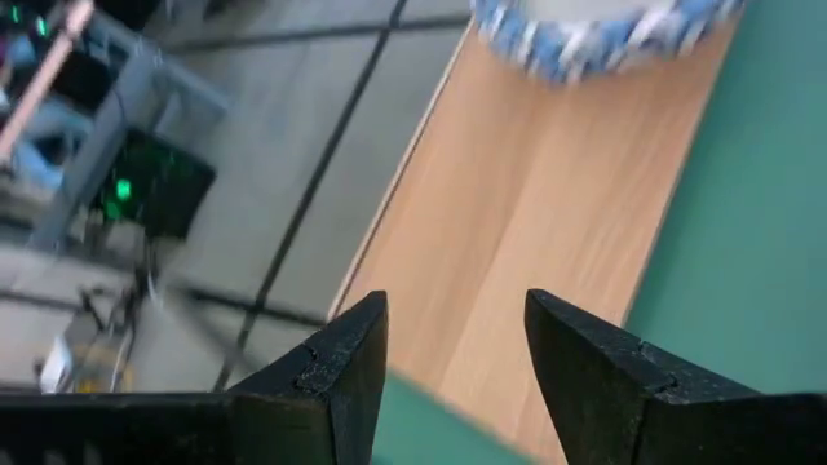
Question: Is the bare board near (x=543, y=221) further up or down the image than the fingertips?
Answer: up

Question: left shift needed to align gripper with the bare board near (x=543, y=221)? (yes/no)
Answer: no

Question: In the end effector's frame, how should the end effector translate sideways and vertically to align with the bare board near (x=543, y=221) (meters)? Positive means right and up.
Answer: 0.07, -0.03

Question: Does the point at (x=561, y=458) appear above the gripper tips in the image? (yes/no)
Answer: no

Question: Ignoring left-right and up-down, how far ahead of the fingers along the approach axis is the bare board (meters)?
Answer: 0.16

